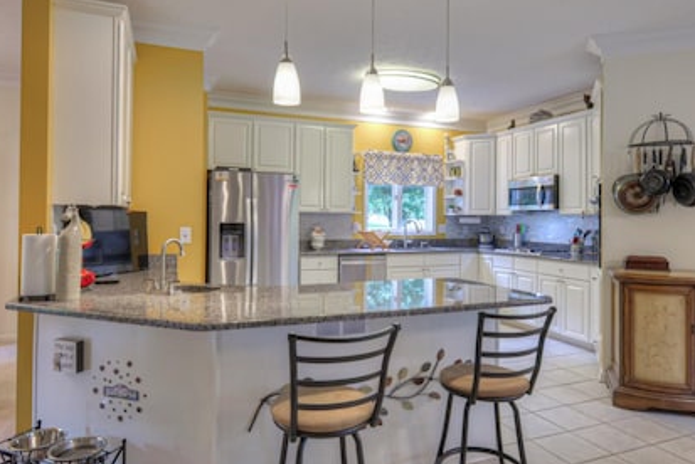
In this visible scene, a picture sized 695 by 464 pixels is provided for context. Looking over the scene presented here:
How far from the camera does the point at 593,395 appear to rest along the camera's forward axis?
3633mm

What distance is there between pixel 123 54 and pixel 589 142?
4.16m

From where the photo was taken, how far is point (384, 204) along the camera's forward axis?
641 cm

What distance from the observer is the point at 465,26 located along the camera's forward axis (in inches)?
138

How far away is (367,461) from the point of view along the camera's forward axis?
2374mm

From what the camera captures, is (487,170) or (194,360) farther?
(487,170)

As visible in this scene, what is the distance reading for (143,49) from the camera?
11.7 ft

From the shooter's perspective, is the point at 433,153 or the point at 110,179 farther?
the point at 433,153

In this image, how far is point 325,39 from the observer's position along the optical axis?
3.83 m

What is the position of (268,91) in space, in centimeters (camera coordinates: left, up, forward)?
(87, 155, 546)

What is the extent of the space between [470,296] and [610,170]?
6.79ft

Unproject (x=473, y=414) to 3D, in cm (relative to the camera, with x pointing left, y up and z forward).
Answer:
(-66, -95, 262)

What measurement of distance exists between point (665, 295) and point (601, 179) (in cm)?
99

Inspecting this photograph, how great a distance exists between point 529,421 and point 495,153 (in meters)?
3.81

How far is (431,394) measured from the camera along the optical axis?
98.2 inches

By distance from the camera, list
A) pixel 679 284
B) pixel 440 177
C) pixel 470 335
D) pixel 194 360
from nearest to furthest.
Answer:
pixel 194 360
pixel 470 335
pixel 679 284
pixel 440 177

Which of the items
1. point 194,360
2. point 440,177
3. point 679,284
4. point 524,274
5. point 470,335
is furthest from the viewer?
point 440,177

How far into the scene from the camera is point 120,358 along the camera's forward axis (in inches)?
86.6

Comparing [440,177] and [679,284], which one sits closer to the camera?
[679,284]

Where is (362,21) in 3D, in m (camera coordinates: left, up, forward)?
(-0.11, 1.48, 3.46)

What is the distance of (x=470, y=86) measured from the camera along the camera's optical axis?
506 centimetres

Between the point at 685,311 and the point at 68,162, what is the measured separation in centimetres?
381

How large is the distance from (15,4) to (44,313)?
231cm
